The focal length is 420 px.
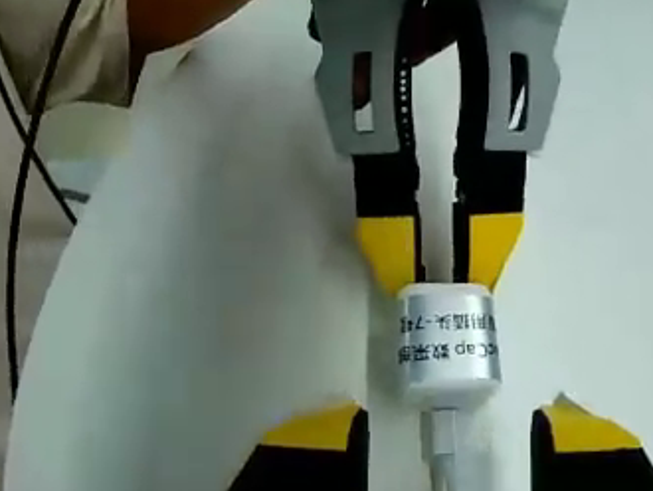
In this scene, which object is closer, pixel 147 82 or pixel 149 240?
pixel 149 240

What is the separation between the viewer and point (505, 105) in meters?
0.121

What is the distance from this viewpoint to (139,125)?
276 millimetres

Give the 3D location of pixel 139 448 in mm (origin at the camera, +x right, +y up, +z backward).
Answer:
(-85, -85, -151)

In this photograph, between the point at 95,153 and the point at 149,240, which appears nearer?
the point at 149,240

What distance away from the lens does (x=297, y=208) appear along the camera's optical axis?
21.7cm

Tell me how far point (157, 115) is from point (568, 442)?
304 mm

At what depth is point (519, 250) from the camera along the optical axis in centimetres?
18.8

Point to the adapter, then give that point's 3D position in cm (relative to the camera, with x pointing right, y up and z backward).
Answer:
(448, 341), at (3.7, -3.1, -12.7)

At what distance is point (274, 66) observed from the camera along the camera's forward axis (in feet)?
1.000

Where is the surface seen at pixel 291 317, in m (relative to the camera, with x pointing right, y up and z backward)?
(-0.016, -0.031, -0.181)

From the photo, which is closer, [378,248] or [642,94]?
[378,248]

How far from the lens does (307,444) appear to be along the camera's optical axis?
92 mm

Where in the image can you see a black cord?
(20, 187)

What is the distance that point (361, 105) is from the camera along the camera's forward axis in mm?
129

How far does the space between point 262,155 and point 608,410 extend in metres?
0.223

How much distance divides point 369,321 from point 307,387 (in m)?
0.039

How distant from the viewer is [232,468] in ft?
0.478

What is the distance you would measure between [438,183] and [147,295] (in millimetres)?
164
